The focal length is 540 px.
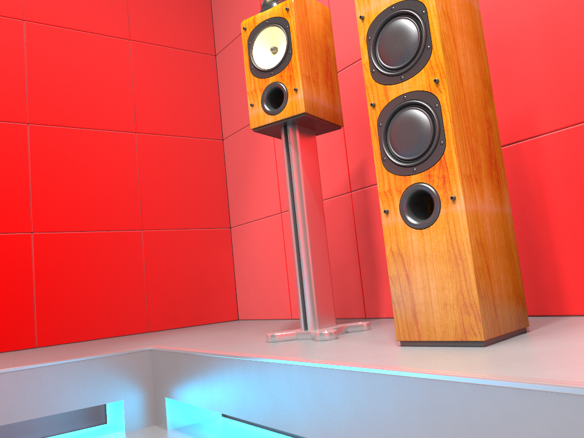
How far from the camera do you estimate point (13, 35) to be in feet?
8.03

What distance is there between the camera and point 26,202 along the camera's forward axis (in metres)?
2.37

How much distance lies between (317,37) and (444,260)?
0.89 meters

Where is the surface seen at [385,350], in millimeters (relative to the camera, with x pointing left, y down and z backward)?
(-200, 280, -1148)

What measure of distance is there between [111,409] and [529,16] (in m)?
1.79

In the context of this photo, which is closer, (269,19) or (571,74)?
(571,74)

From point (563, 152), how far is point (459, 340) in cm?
69

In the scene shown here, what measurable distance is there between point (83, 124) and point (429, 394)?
2.24m

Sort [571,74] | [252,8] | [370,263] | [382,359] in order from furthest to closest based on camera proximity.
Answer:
[252,8], [370,263], [571,74], [382,359]

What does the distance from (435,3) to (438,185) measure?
387 mm

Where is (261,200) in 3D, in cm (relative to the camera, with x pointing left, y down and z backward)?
(15, -9, -268)

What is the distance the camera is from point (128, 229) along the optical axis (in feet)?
8.58

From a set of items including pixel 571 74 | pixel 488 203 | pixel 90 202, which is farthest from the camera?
pixel 90 202

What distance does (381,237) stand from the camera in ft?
6.58

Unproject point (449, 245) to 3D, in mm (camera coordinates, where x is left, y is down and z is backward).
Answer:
(-322, 54, -1100)

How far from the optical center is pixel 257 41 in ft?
5.42

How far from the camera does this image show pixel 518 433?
71 cm

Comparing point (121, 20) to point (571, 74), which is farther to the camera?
point (121, 20)

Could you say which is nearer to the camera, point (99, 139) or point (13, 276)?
point (13, 276)

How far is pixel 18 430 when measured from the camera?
5.57ft

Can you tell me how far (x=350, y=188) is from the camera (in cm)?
215

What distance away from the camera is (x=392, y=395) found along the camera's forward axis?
2.92 feet

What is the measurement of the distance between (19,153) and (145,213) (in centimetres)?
63
